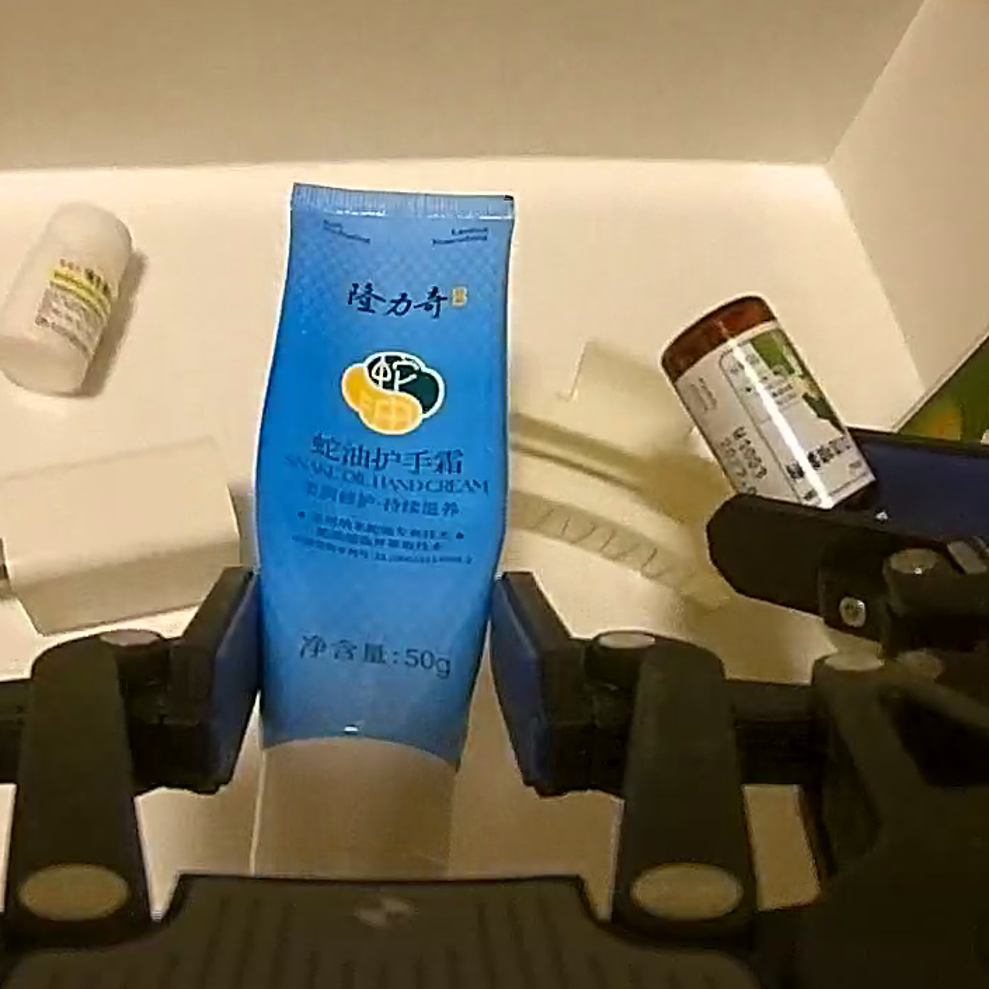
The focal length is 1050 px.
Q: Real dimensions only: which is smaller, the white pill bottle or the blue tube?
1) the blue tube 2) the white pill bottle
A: 2
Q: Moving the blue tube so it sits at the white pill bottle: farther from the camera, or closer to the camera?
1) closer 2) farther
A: 2
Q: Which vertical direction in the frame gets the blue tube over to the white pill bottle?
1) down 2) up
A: 2
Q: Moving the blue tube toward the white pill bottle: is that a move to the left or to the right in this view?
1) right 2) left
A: 2
